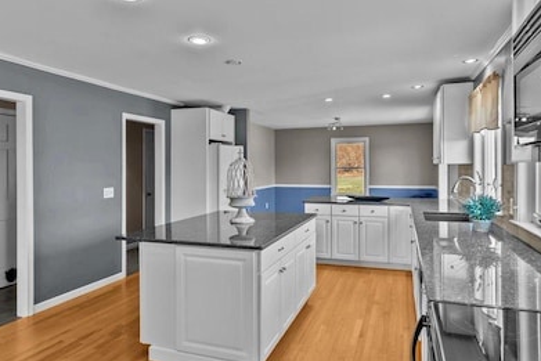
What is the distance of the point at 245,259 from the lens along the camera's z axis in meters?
2.66

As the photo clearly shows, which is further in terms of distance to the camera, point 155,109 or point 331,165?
point 331,165

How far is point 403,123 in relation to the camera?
8686 mm

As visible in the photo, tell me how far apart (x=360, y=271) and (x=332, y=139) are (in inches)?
161

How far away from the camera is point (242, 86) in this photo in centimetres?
474

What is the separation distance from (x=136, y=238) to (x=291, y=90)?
9.51 ft

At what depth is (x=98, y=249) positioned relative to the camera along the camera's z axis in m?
4.55

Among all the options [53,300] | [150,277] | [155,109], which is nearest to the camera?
[150,277]

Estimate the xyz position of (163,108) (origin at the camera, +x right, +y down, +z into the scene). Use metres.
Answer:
(-1.48, -0.99, 5.65)

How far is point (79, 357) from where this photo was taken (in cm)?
292

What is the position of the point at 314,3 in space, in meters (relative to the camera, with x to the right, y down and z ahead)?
(0.25, -1.02, 2.41)

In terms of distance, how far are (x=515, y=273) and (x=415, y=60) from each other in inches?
93.9

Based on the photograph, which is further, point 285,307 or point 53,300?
point 53,300

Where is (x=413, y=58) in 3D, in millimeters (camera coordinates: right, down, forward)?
(1233, -1065, 3720)

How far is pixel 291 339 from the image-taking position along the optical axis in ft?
10.9

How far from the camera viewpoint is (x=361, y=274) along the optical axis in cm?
549

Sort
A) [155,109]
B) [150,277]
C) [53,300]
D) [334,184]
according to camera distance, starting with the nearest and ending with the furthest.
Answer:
[150,277]
[53,300]
[155,109]
[334,184]

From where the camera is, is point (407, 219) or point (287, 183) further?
point (287, 183)

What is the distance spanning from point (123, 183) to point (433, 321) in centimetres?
424

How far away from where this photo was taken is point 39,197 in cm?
377

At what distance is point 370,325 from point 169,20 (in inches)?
115

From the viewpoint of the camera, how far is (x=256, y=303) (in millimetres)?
2665

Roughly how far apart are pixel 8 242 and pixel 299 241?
11.1 feet
